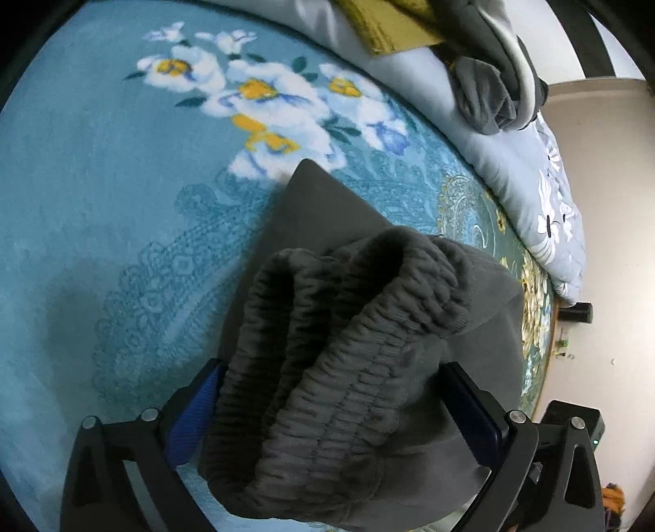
Q1. Please determine whether the surface at x=468, y=420 is closer to the camera than the pale grey quilt at x=512, y=163. True or false?
A1. true

Q2. Find the distance between the surface at x=358, y=210 and the camera. Tell me briefly.
A2. Approximately 0.136 metres.

Q3. Of the surface at x=528, y=295 and the surface at x=466, y=291, is the latter farther from the camera? True or false?
A3. false

Q4. Which is nearer to the camera, would you say: the surface at x=119, y=264 or the surface at x=461, y=109? Tell me briefly.
A4. That would be the surface at x=119, y=264.

